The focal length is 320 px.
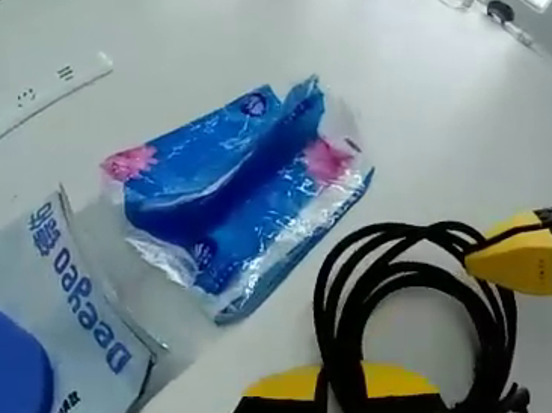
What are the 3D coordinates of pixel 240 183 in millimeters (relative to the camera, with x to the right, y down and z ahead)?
(-17, -11, 153)

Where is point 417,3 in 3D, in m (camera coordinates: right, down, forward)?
(0.285, -0.462, 0.552)

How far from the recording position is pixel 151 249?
11.8 cm

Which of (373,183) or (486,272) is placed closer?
(486,272)

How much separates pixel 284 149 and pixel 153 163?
2.89 inches

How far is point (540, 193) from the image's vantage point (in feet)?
0.757

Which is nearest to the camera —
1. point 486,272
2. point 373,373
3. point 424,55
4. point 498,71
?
point 373,373

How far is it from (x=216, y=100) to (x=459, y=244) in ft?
0.597

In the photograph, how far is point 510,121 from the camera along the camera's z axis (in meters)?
0.304

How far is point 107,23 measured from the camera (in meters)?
0.278

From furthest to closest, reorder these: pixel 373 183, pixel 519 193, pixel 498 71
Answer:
pixel 498 71
pixel 519 193
pixel 373 183

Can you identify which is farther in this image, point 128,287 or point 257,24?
point 257,24

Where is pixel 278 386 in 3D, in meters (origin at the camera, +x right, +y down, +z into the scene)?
(-0.001, 0.054, 0.085)

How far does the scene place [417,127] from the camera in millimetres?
242

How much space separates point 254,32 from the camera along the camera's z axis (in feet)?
0.958

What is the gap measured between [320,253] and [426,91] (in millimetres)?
232

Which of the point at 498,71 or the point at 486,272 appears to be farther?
the point at 498,71

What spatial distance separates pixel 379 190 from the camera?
19.1 cm

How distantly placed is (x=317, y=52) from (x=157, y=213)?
240mm

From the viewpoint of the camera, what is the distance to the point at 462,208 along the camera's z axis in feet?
0.640

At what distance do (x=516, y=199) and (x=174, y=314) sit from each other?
0.889 ft

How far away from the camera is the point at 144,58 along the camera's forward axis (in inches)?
9.43

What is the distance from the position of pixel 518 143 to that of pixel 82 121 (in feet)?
1.360
